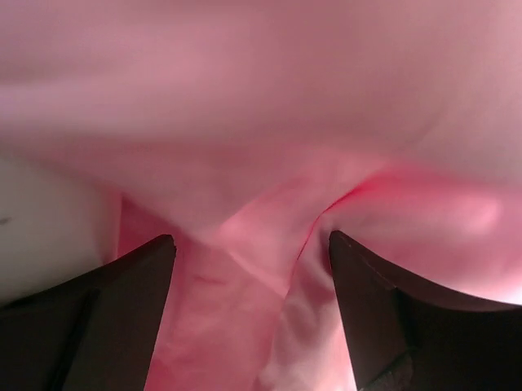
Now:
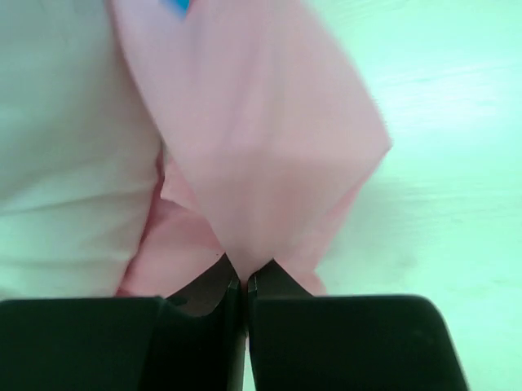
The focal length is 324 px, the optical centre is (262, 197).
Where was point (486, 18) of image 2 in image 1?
out of view
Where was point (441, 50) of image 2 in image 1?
out of view
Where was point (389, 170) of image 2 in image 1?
out of view
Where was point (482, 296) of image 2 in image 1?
out of view
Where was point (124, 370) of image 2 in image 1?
on the gripper
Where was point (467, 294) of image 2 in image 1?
out of view
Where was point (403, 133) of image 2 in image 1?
out of view
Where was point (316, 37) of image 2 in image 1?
out of view
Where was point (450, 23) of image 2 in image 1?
out of view
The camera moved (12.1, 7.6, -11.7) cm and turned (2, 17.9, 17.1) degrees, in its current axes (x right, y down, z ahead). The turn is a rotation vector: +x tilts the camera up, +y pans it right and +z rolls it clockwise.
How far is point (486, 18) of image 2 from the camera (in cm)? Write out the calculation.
Match in image 1: out of view, so can't triangulate
Depth ≈ 22.5 cm
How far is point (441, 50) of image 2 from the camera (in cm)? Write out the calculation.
Match in image 1: out of view, so can't triangulate
Depth ≈ 23.5 cm
